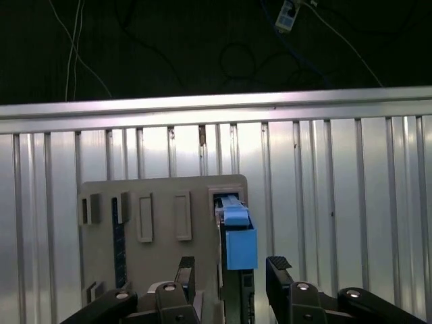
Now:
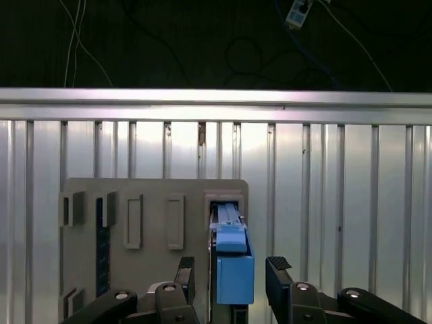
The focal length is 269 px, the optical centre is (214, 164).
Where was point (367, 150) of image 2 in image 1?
[352, 141]
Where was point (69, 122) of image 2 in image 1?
[82, 132]
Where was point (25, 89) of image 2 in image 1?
[41, 104]
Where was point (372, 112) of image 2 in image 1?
[354, 107]
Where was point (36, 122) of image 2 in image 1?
[52, 133]
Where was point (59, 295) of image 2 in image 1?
[81, 289]
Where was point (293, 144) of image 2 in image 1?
[285, 140]
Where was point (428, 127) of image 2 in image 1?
[405, 117]
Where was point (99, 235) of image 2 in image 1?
[115, 231]
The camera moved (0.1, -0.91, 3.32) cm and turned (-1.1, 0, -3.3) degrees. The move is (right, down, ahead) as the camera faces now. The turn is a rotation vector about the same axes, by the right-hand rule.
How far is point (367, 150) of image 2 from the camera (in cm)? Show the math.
Match in image 1: (352, 141)
Lens distortion: small
With the camera's turn undone = (352, 141) rotated by (1.1, 0, 3.3) degrees = (353, 144)
Shift in x = 353 - 367 = -14 px
Pixels from centre = 353 - 214 = 139 px
Depth = (focal length * move right - pixels from centre * move ahead) / shift = (269 * 0.1 - 139 * 3.32) / (-14) = (26.9 - 461.48) / (-14) = -434.58 / (-14) = 31.0 cm
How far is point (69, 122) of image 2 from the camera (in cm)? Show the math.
Match in image 1: (82, 132)
Lens distortion: small
With the camera's turn undone = (82, 132) rotated by (1.1, 0, 3.3) degrees = (84, 119)
Shift in x = 84 - 69 = 15 px
Pixels from centre = 84 - 214 = -130 px
Depth = (focal length * move right - pixels from centre * move ahead) / shift = (269 * 0.1 - (-130) * 3.32) / 15 = (26.9 - (-431.6)) / 15 = 458.5 / 15 = 30.6 cm
